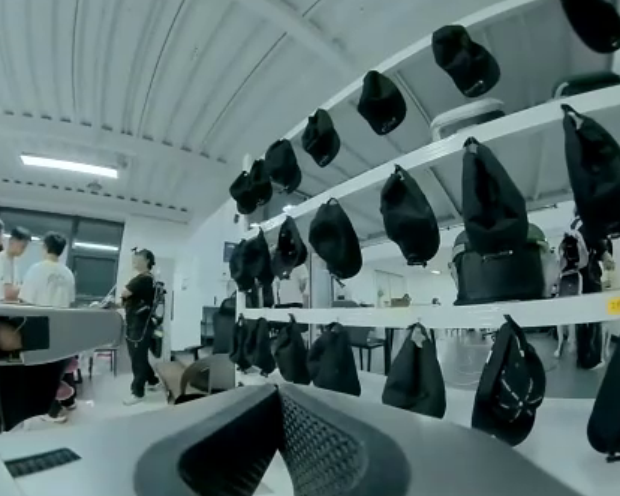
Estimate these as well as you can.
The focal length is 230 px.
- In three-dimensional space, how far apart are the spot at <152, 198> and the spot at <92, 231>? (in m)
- 1.26 metres
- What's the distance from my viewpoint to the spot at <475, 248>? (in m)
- 0.45 metres
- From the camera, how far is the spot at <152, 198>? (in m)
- 3.44 metres
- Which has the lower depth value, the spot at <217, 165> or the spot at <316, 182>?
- the spot at <316, 182>
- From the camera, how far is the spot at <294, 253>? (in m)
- 0.86 metres
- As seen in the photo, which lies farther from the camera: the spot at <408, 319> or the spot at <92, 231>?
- the spot at <92, 231>
